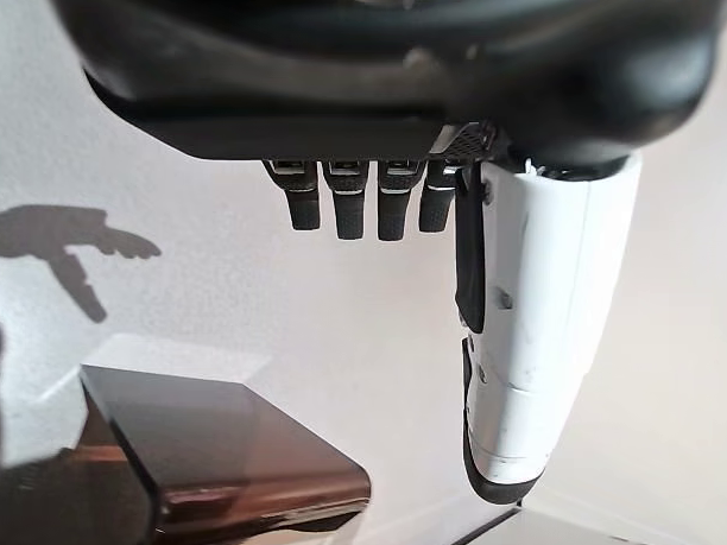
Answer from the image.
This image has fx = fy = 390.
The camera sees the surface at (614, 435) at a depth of one hundred thirty-six centimetres.
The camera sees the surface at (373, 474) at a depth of one hundred two centimetres.
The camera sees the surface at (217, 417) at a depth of fifty-three centimetres.
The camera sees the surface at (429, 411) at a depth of one hundred twenty-two centimetres.
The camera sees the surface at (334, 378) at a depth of ninety-four centimetres.
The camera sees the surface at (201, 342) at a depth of seventy-two centimetres.
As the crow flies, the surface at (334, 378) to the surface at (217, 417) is forty-four centimetres.
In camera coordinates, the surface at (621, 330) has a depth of one hundred thirty-three centimetres.
